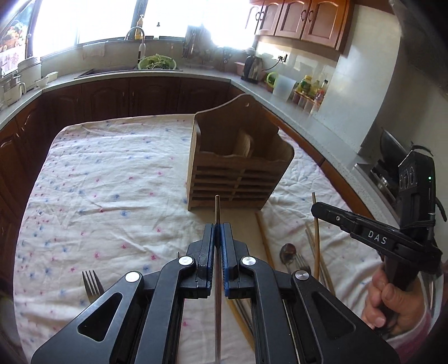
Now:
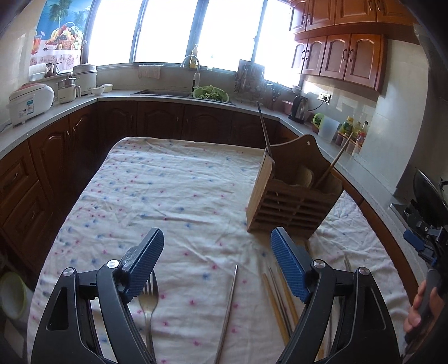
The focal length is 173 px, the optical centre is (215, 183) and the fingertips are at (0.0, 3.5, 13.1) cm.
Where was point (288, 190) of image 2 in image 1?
[222, 162]
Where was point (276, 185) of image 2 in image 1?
[206, 158]
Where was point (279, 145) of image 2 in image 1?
[209, 110]
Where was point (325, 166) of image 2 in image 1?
[268, 129]
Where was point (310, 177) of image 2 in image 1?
[249, 145]
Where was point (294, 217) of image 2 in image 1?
[238, 190]
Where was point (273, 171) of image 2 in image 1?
[199, 143]
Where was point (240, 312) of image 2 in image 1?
[188, 304]
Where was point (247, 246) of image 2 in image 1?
[188, 228]
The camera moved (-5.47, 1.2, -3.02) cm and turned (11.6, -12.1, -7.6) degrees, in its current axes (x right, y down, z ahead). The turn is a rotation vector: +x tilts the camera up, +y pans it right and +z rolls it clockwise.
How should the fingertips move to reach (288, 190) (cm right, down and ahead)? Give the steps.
Match in image 1: (222, 162)
Lens distortion: too large to triangulate
Depth by eye ≈ 24.9 cm
Right of the camera ≈ 11.2 cm
Down from the camera ≈ 1.0 cm
Offset = (right, down, depth) - fingertips = (11.2, 1.0, 24.9) - (0.0, 3.5, 13.1) = (11.2, -2.5, 11.8) cm
Would the fingertips close on that exact spot? no
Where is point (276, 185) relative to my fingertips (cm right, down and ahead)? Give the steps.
Match in image 1: (206, 158)
Lens distortion: too large to triangulate
Depth by eye ≈ 24.7 cm
Right of the camera ≈ 9.1 cm
Down from the camera ≈ 0.2 cm
Offset = (right, down, depth) - fingertips = (9.1, 0.2, 24.7) - (0.0, 3.5, 13.1) = (9.1, -3.3, 11.6) cm
Would the fingertips close on that exact spot? no
